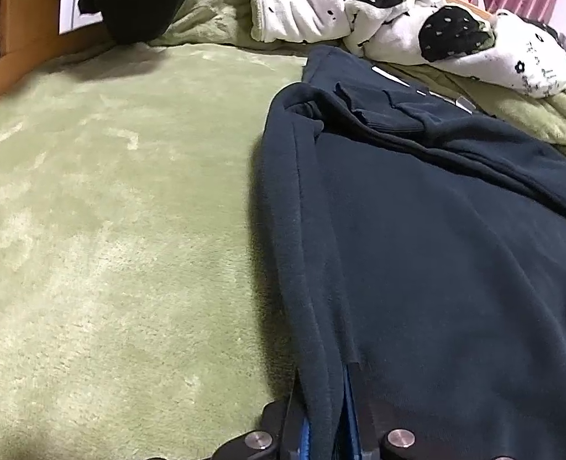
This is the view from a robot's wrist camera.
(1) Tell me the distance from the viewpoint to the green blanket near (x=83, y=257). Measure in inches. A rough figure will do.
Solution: Its depth is about 5 in.
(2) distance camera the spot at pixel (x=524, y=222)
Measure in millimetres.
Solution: That's 227 mm.
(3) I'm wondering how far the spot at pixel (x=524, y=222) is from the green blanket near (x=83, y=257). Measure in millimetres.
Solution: Around 299 mm, point to point.
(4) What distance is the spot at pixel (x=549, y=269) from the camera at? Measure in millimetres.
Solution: The depth is 174 mm.
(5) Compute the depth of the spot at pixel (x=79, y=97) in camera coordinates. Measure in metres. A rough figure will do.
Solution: Somewhere near 0.29 m.
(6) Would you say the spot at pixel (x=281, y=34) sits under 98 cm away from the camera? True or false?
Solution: True
